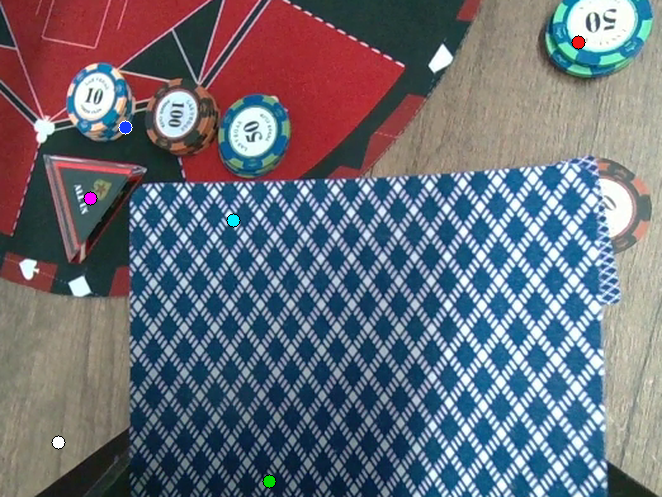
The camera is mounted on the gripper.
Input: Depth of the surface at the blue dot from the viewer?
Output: 294 mm.
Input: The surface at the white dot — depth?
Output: 293 mm.
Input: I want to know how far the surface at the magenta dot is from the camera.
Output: 292 mm.
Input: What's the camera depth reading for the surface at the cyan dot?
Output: 67 mm.
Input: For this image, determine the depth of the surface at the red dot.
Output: 218 mm.
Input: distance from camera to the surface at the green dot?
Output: 63 mm.
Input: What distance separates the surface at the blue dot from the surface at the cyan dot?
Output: 260 mm.
